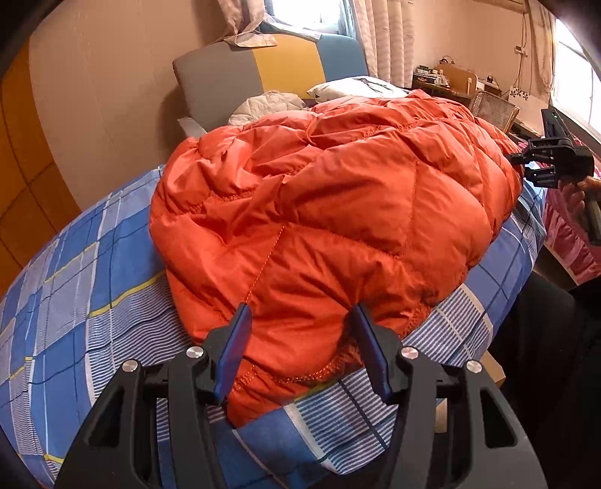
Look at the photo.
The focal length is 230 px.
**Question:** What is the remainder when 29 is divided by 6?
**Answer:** The remainder is five

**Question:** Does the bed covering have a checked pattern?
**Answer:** Yes, the bed covering has a checked pattern.

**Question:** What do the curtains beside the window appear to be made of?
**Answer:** The curtains appear to be made of fabric.

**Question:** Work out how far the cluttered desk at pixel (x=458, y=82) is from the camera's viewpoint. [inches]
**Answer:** That's 53.9 inches.

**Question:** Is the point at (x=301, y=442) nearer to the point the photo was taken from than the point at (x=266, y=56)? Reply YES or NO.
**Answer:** YES

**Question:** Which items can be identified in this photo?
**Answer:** Puffer jacket, bed, headboard, pillow, curtains, windows, desk, grippers

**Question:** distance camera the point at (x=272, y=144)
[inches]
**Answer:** It's roughly 6.1 inches from the lens.

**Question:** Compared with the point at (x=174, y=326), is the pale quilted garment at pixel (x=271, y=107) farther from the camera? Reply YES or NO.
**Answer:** YES

